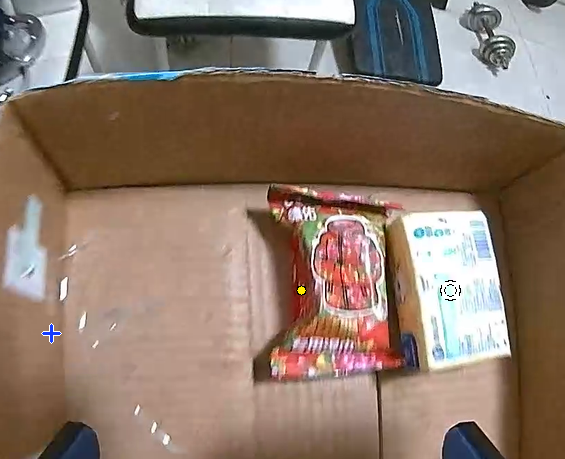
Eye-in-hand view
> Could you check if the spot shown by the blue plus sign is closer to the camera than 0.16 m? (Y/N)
N
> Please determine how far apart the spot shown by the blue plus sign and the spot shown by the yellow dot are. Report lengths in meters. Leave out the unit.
0.149
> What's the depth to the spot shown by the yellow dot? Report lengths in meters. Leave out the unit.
0.246
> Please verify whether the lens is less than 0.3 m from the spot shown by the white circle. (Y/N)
Y
